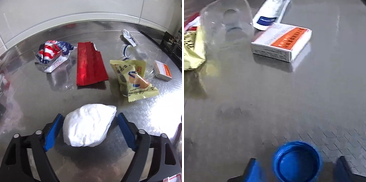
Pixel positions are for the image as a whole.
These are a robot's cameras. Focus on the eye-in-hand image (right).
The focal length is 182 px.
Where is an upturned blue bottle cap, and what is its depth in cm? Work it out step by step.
Position in the image: (297, 165)
Edges: (272, 165), (322, 165)
Size in pixels = 322 − 272 = 50 px
Actual size ≈ 3.4 cm
Distance = focal length × actual size / size in pixels = 182 × 3.4 / 50 = 12.4 cm
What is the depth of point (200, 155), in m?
0.13
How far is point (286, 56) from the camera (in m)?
0.18
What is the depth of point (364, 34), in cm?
21.9
